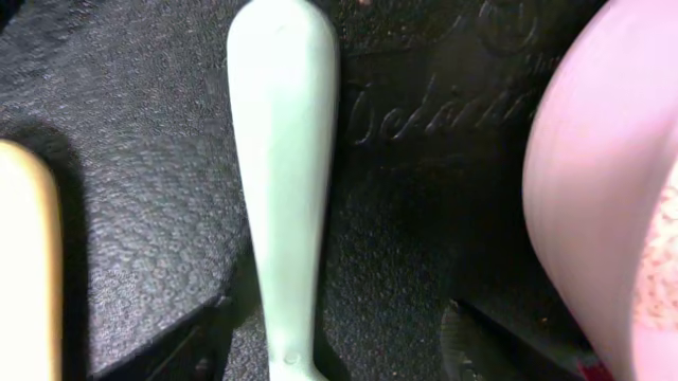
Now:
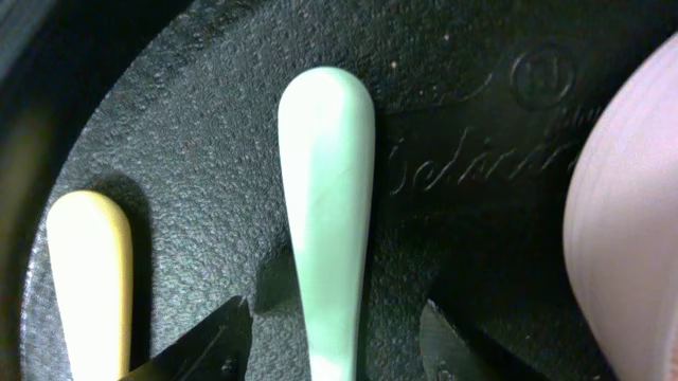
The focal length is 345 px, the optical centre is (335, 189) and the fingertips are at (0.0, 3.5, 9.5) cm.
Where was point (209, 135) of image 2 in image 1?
[150, 75]
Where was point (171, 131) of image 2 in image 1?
[102, 69]
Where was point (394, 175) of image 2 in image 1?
[359, 122]
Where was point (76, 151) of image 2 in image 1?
out of view
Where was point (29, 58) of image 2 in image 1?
out of view
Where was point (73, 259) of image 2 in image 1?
out of view
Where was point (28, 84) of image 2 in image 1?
out of view
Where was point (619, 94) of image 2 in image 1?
[577, 42]
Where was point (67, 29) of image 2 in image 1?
out of view
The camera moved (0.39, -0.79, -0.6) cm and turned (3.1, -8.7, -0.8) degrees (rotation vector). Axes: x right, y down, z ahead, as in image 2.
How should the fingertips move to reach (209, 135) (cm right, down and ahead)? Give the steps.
In image 1: (150, 75)
Lens distortion: small
With the camera's turn undone = (150, 75) rotated by (-3.1, 8.7, 0.8) degrees = (216, 100)
Disparity in y = 100 - 135 = -35 px
Pixels from centre = 100 - 189 = -89 px
Depth = (focal length * move down - pixels from centre * move ahead) / disparity = (345 * (-0.79) - (-89) * (-0.6)) / (-35) = (-272.55 - 53.4) / (-35) = -325.95 / (-35) = 9.3 cm
Right of the camera = (x - centre x) * depth / focal length = (209 - 335) * 9.3 / 345 = -3.4 cm
Down from the camera = (y - centre y) * depth / focal length = (135 - 189) * 9.3 / 345 = -1.5 cm
From the fingertips = (right, down, depth) - fingertips = (-3.4, -1.5, 9.3) - (0.0, 3.5, 9.5) = (-3.4, -5.0, -0.2) cm
Is that point where the fingertips would close? no
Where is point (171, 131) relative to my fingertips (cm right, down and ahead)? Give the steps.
In image 1: (102, 69)
Lens distortion: small
With the camera's turn undone = (102, 69) rotated by (-3.1, 8.7, 0.8) degrees = (176, 96)
Disparity in y = 96 - 131 = -35 px
Pixels from centre = 96 - 189 = -93 px
Depth = (focal length * move down - pixels from centre * move ahead) / disparity = (345 * (-0.79) - (-93) * (-0.6)) / (-35) = (-272.55 - 55.8) / (-35) = -328.35 / (-35) = 9.4 cm
Right of the camera = (x - centre x) * depth / focal length = (171 - 335) * 9.4 / 345 = -4.5 cm
Down from the camera = (y - centre y) * depth / focal length = (131 - 189) * 9.4 / 345 = -1.6 cm
From the fingertips = (right, down, depth) - fingertips = (-4.5, -1.6, 9.4) - (0.0, 3.5, 9.5) = (-4.5, -5.1, -0.1) cm
Is that point where the fingertips would close? no
